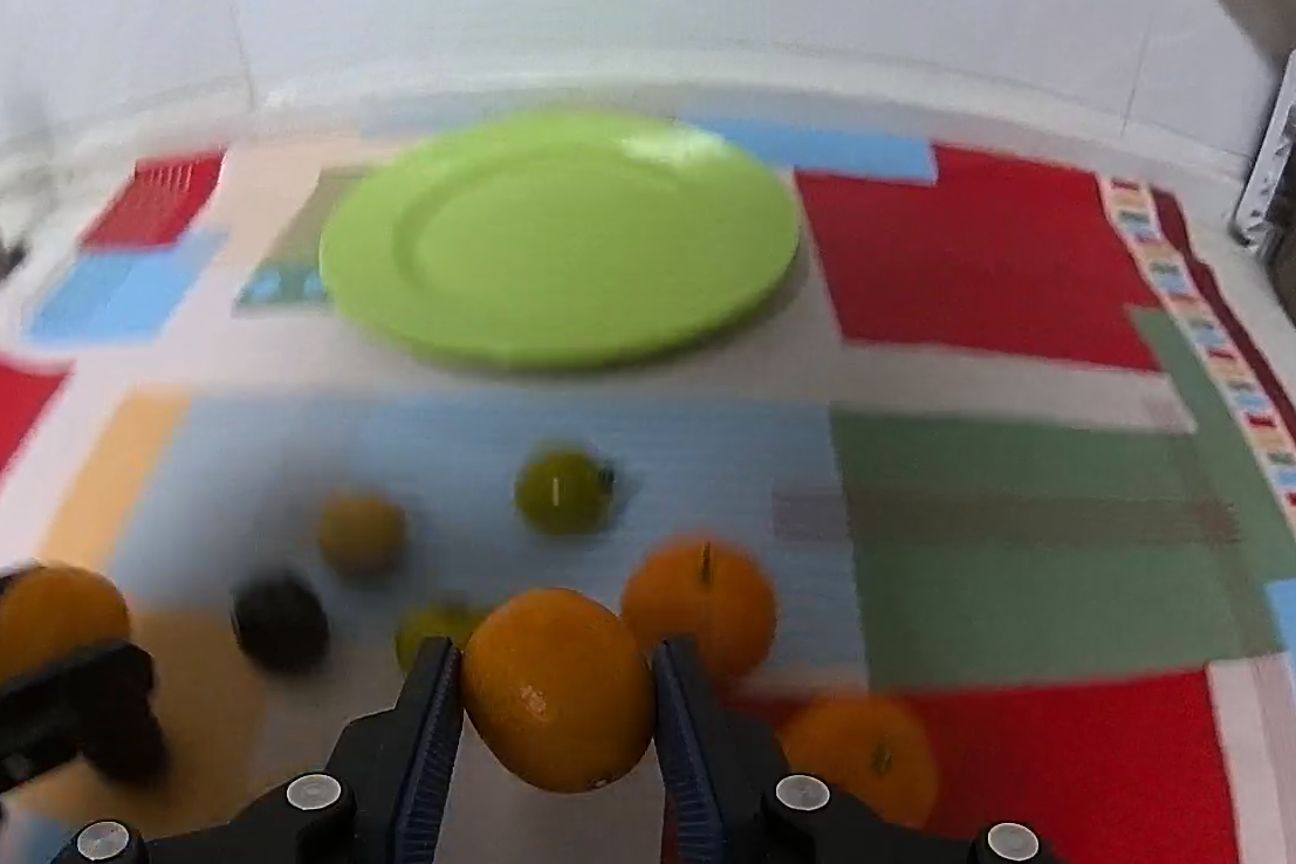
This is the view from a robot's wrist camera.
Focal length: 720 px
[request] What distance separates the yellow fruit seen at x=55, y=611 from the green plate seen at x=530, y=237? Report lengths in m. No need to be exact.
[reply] 0.27 m.
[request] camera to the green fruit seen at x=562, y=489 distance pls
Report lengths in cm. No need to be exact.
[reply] 20 cm.
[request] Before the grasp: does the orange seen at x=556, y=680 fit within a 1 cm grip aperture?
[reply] No.
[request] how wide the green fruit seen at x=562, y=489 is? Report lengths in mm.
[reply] 29 mm.
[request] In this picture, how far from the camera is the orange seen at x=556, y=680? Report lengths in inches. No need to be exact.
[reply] 4 in.
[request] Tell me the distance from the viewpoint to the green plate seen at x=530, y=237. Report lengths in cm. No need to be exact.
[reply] 33 cm.
